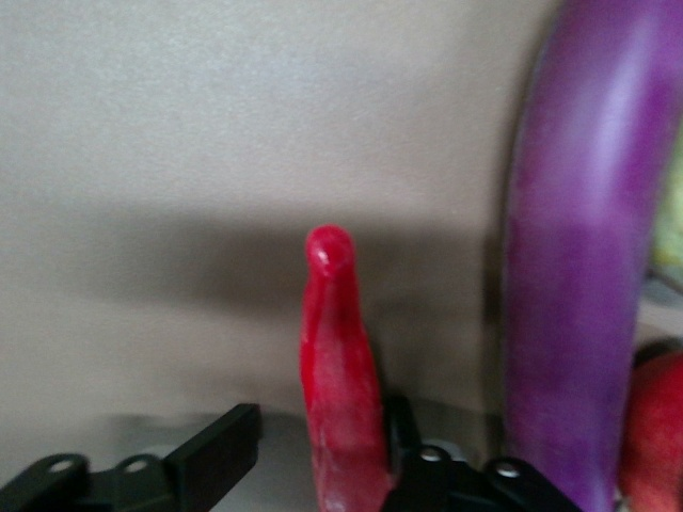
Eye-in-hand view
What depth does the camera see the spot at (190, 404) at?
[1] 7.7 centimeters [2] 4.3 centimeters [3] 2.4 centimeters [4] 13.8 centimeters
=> 4
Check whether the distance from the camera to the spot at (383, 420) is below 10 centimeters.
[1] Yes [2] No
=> 2
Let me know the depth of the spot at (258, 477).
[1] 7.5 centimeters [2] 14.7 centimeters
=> 2
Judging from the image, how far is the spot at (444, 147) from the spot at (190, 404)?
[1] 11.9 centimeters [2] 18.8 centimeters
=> 1
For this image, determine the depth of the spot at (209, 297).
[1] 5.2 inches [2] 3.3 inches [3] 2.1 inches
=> 1
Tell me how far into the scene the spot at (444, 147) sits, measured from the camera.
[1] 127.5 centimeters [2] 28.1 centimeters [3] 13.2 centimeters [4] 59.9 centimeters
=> 3
